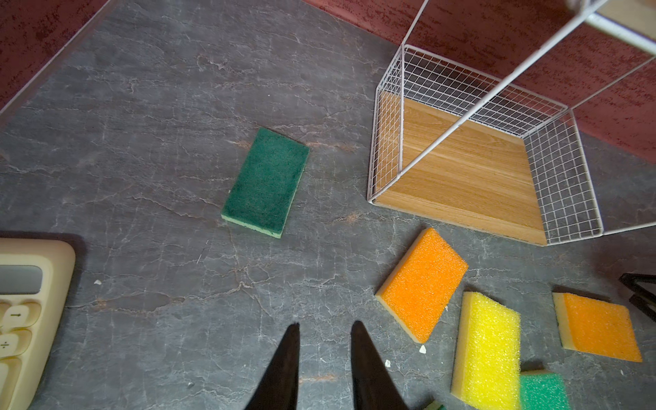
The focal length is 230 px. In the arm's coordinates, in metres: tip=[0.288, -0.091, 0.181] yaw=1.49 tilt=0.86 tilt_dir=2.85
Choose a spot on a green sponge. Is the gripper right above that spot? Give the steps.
Green sponge: at (260, 197)
Spot straight below the gripper: (283, 314)
Error right in the image ≈ -0.034 m
Error up in the image ≈ 0.116 m
Image right, in the arm's axes = (cos(yaw), sin(yaw)) = (cos(1.49), sin(1.49)) = (0.081, 0.997)
Image up, in the arm's axes = (-sin(yaw), cos(yaw)) = (-0.997, 0.081)
Move = error right × image right + error up × image up = -0.034 × (0.081, 0.997) + 0.116 × (-0.997, 0.081) = (-0.118, -0.025) m
Target = tip + move = (0.288, -0.091) + (-0.118, -0.025) = (0.170, -0.116) m
Length of the move = √((-0.118)² + (-0.025)²) = 0.121 m
Lined up (within 0.02 m)? 0.121 ≥ 0.02, so no
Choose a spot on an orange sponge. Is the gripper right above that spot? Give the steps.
Orange sponge: at (415, 292)
Spot straight below the gripper: (283, 314)
Error right in the image ≈ 0.151 m
Error up in the image ≈ 0.020 m
Image right, in the arm's axes = (cos(yaw), sin(yaw)) = (cos(1.49), sin(1.49)) = (0.081, 0.997)
Image up, in the arm's axes = (-sin(yaw), cos(yaw)) = (-0.997, 0.081)
Move = error right × image right + error up × image up = 0.151 × (0.081, 0.997) + 0.020 × (-0.997, 0.081) = (-0.008, 0.152) m
Target = tip + move = (0.288, -0.091) + (-0.008, 0.152) = (0.280, 0.061) m
Length of the move = √((-0.008)² + 0.152²) = 0.152 m
Lined up (within 0.02 m)? 0.152 ≥ 0.02, so no
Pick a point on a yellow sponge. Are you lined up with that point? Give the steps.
Yellow sponge: at (486, 368)
Spot straight below the gripper: (283, 314)
Error right in the image ≈ 0.230 m
Error up in the image ≈ -0.057 m
Image right, in the arm's axes = (cos(yaw), sin(yaw)) = (cos(1.49), sin(1.49)) = (0.081, 0.997)
Image up, in the arm's axes = (-sin(yaw), cos(yaw)) = (-0.997, 0.081)
Move = error right × image right + error up × image up = 0.230 × (0.081, 0.997) + (-0.057) × (-0.997, 0.081) = (0.075, 0.225) m
Target = tip + move = (0.288, -0.091) + (0.075, 0.225) = (0.363, 0.134) m
Length of the move = √(0.075² + 0.225²) = 0.237 m
Lined up (within 0.02 m)? 0.237 ≥ 0.02, so no
